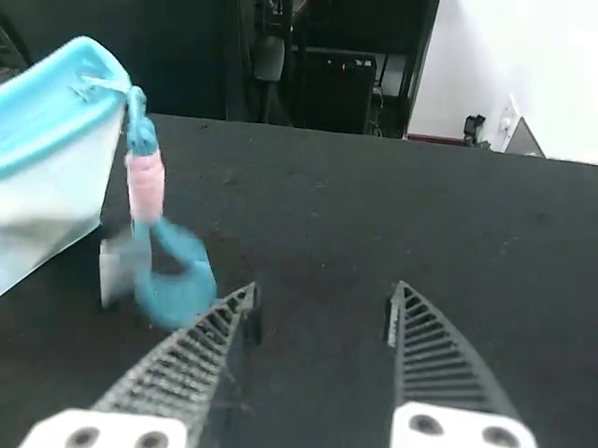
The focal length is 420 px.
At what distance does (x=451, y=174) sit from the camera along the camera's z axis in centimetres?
38.7

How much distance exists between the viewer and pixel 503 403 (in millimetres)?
83

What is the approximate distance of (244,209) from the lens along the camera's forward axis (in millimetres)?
352

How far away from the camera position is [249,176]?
0.385 meters

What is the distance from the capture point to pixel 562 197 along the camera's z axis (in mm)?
366

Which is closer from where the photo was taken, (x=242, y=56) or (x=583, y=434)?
(x=583, y=434)

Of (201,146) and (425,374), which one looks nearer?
(425,374)

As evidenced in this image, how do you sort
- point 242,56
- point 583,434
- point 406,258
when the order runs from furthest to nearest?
point 242,56
point 406,258
point 583,434

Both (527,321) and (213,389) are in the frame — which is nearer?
(213,389)

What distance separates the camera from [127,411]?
8.0 centimetres

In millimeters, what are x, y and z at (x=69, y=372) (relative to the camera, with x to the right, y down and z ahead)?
(-138, 87, 246)

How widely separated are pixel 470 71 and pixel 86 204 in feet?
4.508

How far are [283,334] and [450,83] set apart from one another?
1.380 metres

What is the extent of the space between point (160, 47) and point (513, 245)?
563 mm

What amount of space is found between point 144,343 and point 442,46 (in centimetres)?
138.3

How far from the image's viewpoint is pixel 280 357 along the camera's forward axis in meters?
0.256

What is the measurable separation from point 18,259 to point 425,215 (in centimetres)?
29.7

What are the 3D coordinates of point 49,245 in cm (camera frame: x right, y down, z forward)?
(-17.7, 1.4, 29.0)

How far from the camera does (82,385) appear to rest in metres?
0.240

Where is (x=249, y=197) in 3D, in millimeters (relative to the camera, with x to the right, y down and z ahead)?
(-50, -23, 364)

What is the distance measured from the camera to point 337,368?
0.251 m

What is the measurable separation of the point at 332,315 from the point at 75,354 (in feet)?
0.521

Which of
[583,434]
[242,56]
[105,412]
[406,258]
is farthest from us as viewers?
[242,56]
